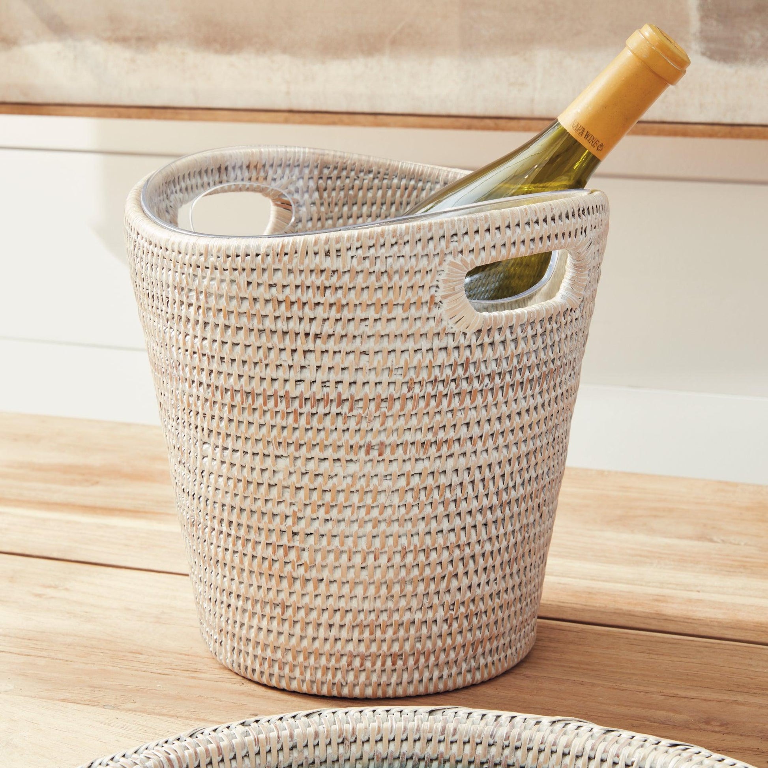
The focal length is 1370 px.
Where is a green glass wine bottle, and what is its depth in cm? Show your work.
Position in the image: (567, 150)
Edge pixels: (465, 286), (668, 38)
Size in the image = sqrt((668 - 465)^2 + (286 - 38)^2) = 320 px
True size: about 16.9 cm
Distance from the camera = focal length * true size / size in the image = 1370 * 16.9 / 320 = 72.4 cm
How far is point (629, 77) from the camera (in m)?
0.650
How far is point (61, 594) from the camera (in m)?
0.782
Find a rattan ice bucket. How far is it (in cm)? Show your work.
Position in the image: (360, 416)
Edge pixels: (318, 151), (406, 693)
Size in the image = sqrt((406 - 318)^2 + (693 - 151)^2) = 549 px
True size: about 25.8 cm
Distance from the camera = focal length * true size / size in the image = 1370 * 25.8 / 549 = 64.4 cm
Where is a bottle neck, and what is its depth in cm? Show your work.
Position in the image: (612, 103)
Edge pixels: (577, 141), (648, 66)
Size in the image = sqrt((648 - 577)^2 + (141 - 66)^2) = 103 px
True size: about 5.0 cm
Distance from the camera = focal length * true size / size in the image = 1370 * 5.0 / 103 = 66.5 cm
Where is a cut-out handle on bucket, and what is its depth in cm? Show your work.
Position in the image: (513, 248)
Edge pixels: (444, 311), (583, 193)
Size in the image = sqrt((583 - 444)^2 + (311 - 193)^2) = 182 px
True size: about 8.2 cm
Distance from the camera = focal length * true size / size in the image = 1370 * 8.2 / 182 = 61.7 cm
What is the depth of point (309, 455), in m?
0.635
